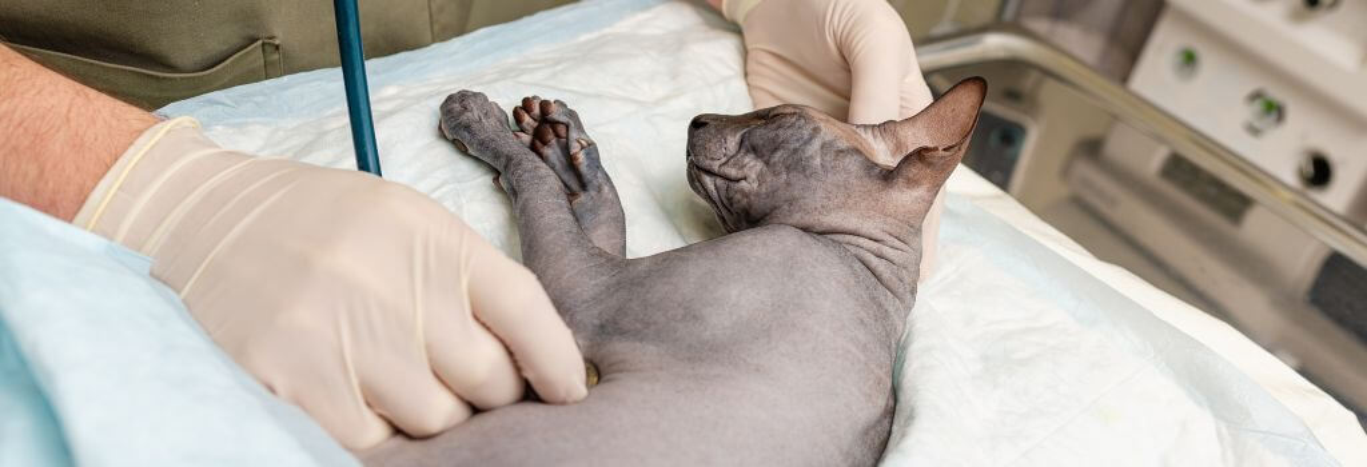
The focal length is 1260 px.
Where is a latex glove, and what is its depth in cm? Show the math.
Pixel: (337, 287)
Edges: (103, 180), (578, 398)
Span in pixels = sqrt((578 - 103)^2 + (398 - 180)^2) = 523 px
Actual span ≈ 17.0 cm
Distance = focal length * actual span / span in pixels = 1260 * 17.0 / 523 = 41.0 cm
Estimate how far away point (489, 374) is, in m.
0.419
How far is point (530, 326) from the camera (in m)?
0.413
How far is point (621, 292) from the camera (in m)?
0.482
